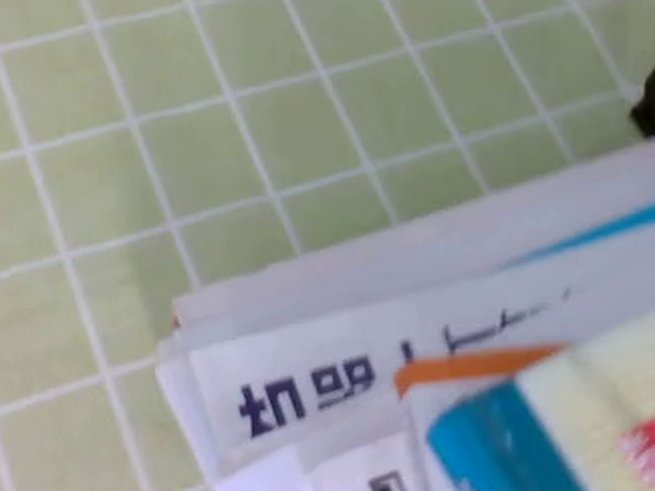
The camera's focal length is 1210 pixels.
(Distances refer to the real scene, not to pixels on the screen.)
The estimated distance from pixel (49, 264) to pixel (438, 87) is 17cm.
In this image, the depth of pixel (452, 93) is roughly 50cm.
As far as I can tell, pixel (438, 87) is 50cm from the camera.
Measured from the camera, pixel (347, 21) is 51cm away.
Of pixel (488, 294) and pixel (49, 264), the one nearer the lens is pixel (488, 294).
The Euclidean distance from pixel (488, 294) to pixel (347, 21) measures 20cm.
